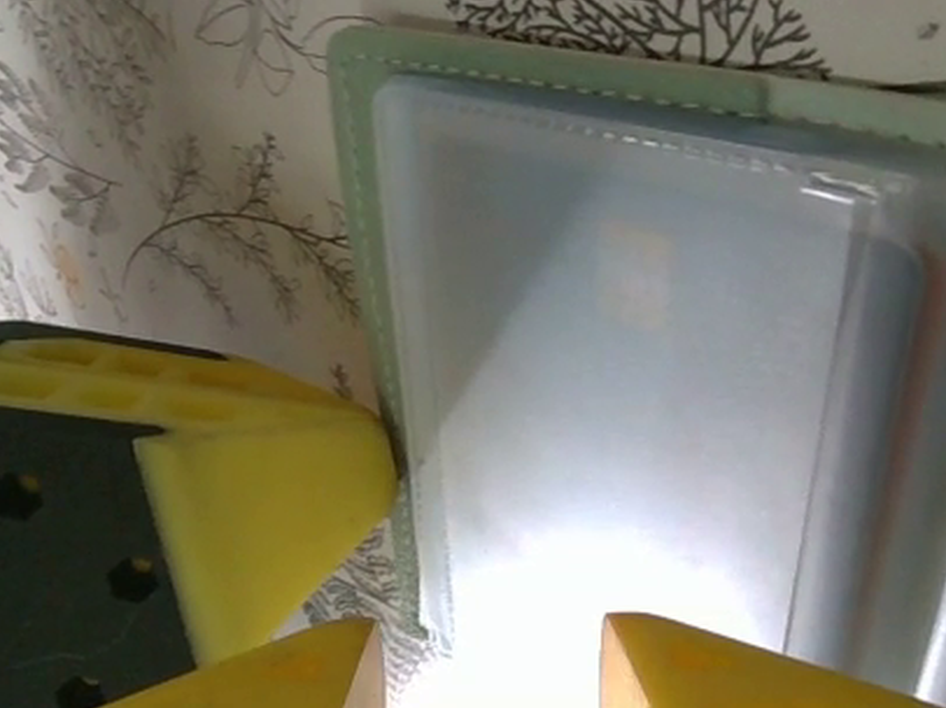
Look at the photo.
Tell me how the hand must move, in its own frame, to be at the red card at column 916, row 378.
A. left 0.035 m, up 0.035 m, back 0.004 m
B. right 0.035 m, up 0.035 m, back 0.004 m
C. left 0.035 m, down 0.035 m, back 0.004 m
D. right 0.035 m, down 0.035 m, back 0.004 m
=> B
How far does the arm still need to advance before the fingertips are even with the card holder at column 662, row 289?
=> 0.011 m.
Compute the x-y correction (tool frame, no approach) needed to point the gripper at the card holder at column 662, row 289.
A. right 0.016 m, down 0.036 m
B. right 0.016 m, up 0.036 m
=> B
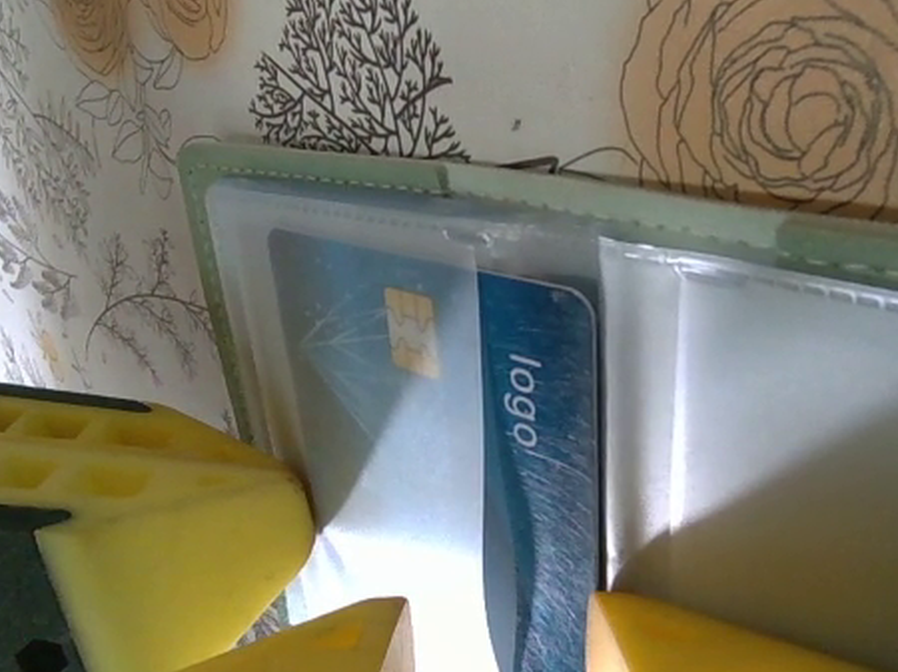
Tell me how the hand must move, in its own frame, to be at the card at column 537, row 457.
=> Right 0.004 m, up 0.020 m, forward 0.008 m.
